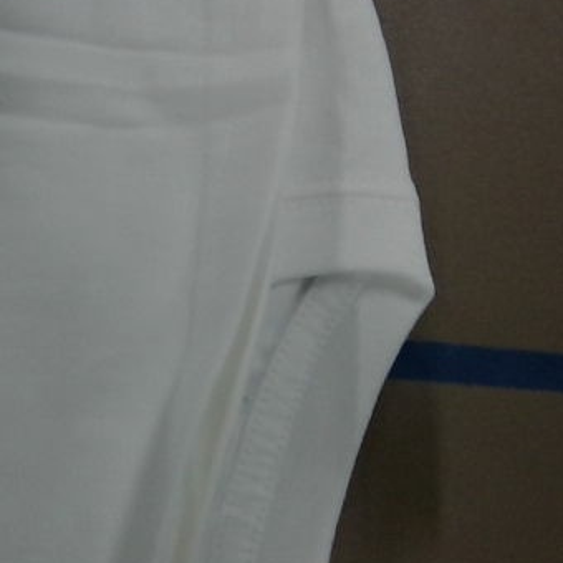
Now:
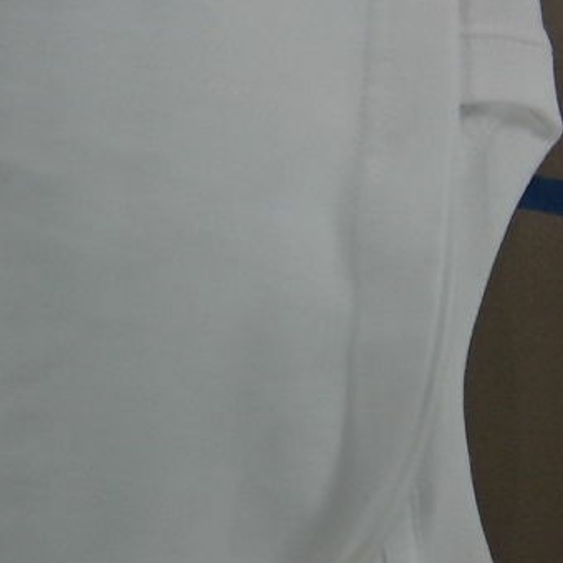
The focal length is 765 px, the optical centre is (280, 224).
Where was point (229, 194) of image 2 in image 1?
[45, 411]
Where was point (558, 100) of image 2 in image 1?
[429, 258]
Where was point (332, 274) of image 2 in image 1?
[167, 492]
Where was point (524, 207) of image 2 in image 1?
[395, 382]
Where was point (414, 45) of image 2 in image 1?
[261, 211]
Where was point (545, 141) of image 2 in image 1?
[416, 303]
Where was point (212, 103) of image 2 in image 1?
[24, 306]
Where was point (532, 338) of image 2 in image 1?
[409, 534]
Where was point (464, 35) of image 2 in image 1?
[318, 193]
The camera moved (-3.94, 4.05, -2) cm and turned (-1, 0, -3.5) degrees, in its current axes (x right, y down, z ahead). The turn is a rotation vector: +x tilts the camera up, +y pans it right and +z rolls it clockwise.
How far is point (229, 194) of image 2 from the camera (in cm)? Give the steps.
Match in image 1: (45, 411)
Lens distortion: small
Without the rotation = (45, 411) rotated by (1, 0, 3.5) degrees = (35, 382)
Parallax in x = 35 - 229 = -194 px
Pixels from centre = 35 - 280 = -245 px
Depth = (focal length * move right - pixels from centre * move ahead) / parallax = (765 * (-3.94) - (-245) * (-2)) / (-194) = (-3014.1 - 490) / (-194) = -3504.1 / (-194) = 18.1 cm
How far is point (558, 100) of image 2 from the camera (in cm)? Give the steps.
Match in image 1: (429, 258)
Lens distortion: small
Without the rotation = (429, 258) rotated by (1, 0, 3.5) degrees = (427, 254)
Parallax in y = 254 - 100 = 154 px
Pixels from centre = 254 - 224 = 30 px
Depth = (focal length * move down - pixels from centre * move ahead) / parallax = (765 * 4.05 - 30 * (-2)) / 154 = (3098.25 - (-60)) / 154 = 3158.25 / 154 = 20.5 cm
